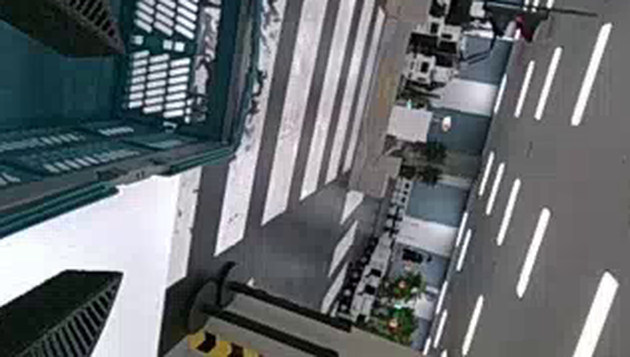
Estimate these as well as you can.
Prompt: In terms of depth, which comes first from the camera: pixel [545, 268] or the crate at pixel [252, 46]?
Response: the crate at pixel [252, 46]

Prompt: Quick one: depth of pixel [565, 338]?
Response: approximately 4.36 m

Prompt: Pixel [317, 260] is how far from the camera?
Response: approximately 6.02 m

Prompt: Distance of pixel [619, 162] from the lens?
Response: approximately 4.21 m

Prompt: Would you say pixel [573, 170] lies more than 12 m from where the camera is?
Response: no

